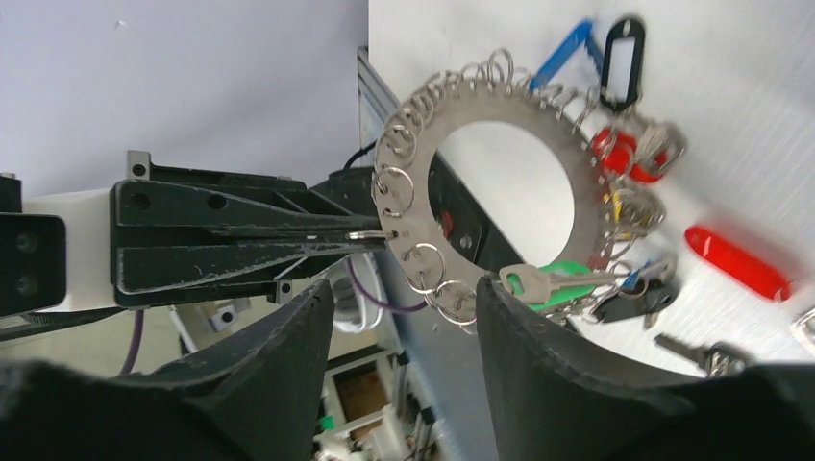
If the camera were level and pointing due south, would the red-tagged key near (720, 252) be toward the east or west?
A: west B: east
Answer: A: west
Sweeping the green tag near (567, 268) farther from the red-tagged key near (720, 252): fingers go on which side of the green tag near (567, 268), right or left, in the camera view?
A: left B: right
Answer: B: right
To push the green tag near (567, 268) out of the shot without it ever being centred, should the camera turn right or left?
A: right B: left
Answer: B: left
